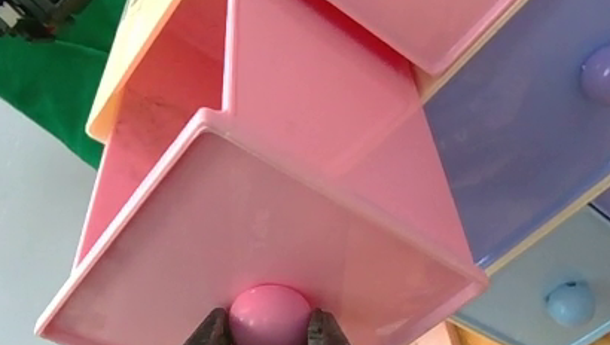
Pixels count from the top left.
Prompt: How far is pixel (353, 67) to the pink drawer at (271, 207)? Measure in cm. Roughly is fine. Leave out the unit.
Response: 7

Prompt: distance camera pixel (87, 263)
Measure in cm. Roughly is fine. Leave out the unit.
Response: 13

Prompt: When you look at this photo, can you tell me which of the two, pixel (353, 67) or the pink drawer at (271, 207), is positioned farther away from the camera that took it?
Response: pixel (353, 67)

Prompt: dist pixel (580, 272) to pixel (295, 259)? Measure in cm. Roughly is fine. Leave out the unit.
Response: 18

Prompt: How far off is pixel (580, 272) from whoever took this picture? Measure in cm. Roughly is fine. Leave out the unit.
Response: 26

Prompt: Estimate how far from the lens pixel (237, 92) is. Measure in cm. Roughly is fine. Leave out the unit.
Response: 13

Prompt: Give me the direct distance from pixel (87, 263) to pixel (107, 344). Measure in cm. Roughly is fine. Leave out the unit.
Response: 3

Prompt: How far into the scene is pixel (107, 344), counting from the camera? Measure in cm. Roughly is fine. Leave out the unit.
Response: 15

